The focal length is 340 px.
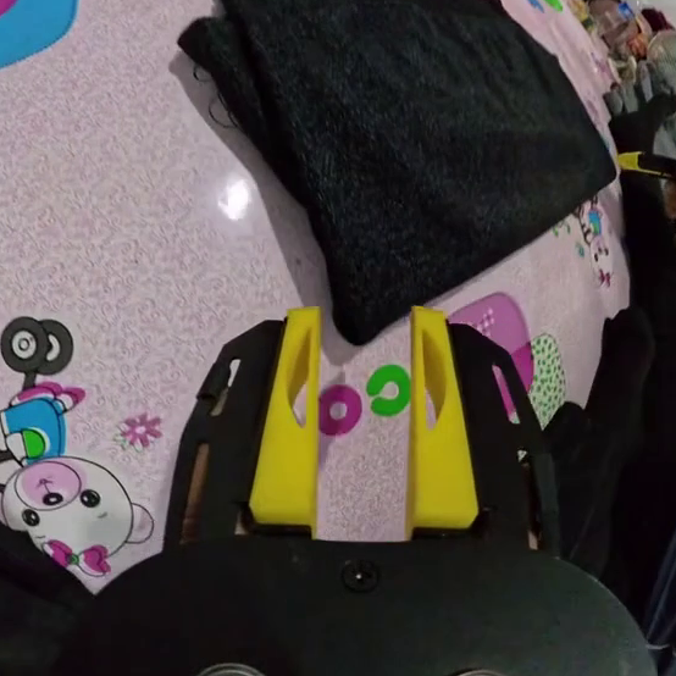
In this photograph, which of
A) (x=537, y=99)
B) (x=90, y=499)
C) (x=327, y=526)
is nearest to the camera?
(x=90, y=499)

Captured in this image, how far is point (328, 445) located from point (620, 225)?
0.706 metres

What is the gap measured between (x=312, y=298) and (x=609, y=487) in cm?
40.1

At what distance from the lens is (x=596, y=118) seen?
1.720 feet

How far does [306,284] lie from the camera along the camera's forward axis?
245 mm

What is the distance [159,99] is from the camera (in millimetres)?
196

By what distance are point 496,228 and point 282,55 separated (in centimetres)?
23.5

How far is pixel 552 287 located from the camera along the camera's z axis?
38.1 cm

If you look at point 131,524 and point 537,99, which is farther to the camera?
point 537,99

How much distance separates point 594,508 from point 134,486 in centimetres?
42.5

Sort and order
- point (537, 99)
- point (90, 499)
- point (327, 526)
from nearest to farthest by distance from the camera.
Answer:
point (90, 499), point (327, 526), point (537, 99)

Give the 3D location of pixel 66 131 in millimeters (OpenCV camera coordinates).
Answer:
(-194, -141, 168)

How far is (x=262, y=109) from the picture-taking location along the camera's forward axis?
0.200 meters

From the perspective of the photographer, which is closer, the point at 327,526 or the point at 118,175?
the point at 118,175

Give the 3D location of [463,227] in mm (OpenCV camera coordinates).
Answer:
(106, -93, 268)

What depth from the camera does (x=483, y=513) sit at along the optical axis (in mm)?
64

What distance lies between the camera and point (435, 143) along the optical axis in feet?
0.861

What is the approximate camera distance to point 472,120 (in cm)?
29.3

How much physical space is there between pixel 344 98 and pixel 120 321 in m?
0.231

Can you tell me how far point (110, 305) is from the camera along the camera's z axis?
190mm

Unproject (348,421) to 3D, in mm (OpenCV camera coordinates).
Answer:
(8, 64, 261)

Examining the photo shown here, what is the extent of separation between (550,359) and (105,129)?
1.649ft
